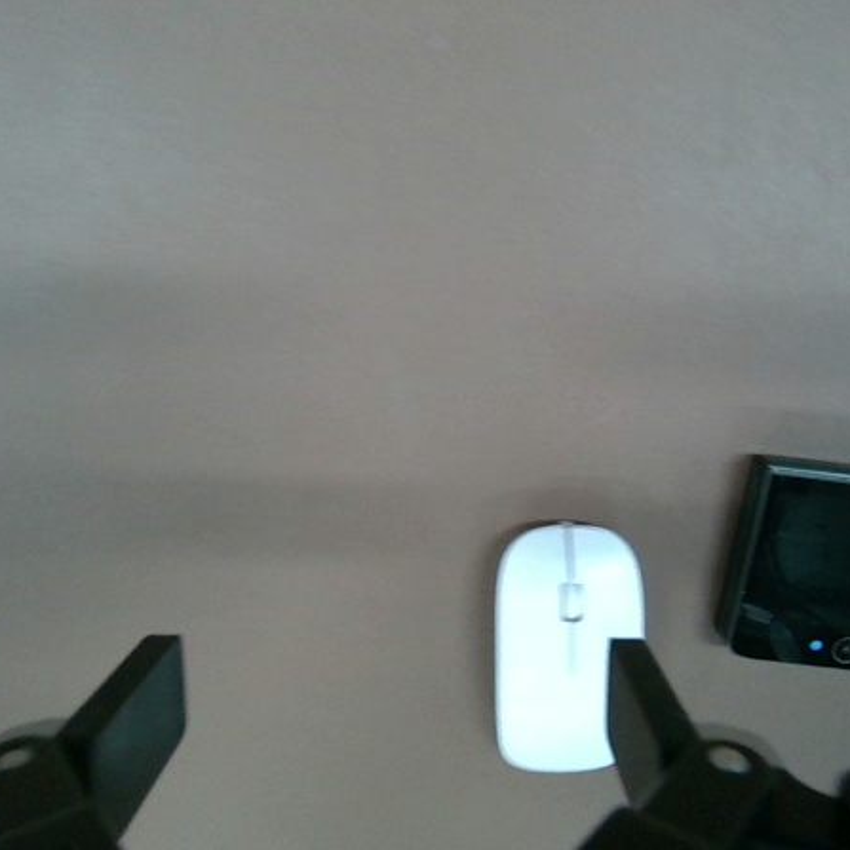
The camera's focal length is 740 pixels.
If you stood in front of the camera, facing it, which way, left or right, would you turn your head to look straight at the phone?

left

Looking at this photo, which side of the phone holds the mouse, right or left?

left

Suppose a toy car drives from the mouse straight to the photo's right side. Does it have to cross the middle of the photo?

no

